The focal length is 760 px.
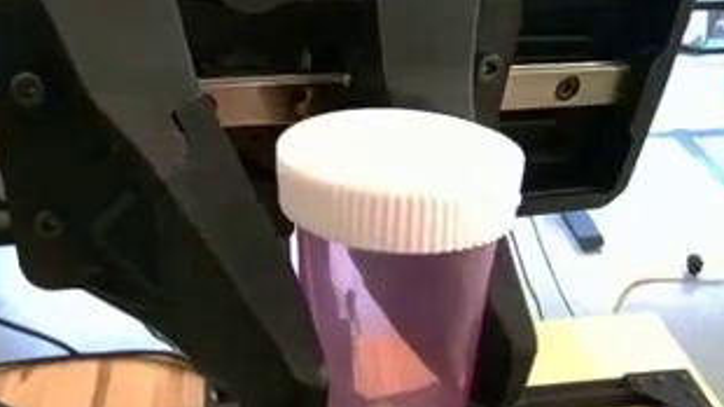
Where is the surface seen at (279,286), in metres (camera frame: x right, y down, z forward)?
(-0.011, 0.011, 0.098)

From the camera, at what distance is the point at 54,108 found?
0.390 ft

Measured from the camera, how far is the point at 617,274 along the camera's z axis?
233.0cm

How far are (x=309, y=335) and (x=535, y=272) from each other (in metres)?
2.313

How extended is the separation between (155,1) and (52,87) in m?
0.021

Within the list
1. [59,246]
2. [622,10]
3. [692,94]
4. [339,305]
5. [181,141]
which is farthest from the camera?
[692,94]

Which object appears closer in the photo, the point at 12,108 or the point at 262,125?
the point at 12,108

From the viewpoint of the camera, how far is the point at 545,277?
2.324 meters

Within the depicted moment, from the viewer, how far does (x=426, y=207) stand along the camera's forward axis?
0.079 meters

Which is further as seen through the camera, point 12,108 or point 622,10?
point 622,10

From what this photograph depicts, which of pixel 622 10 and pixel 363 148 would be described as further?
pixel 622 10

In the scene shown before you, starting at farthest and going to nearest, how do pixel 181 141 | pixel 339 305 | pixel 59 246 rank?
pixel 59 246 > pixel 181 141 > pixel 339 305

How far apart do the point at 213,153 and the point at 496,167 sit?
1.69 inches

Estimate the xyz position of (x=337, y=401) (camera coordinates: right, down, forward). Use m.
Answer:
(-0.003, 0.025, 0.093)

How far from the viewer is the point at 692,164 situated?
9.610 ft

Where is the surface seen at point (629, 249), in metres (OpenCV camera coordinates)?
(0.841, 0.150, 2.453)

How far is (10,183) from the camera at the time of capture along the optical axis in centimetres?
12.4

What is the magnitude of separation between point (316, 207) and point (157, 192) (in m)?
0.034

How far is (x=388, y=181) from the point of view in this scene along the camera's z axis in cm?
8.1

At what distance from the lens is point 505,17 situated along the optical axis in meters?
0.149

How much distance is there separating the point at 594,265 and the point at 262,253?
7.859 ft

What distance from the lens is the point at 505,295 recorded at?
0.101 m

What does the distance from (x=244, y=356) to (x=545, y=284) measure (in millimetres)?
2273
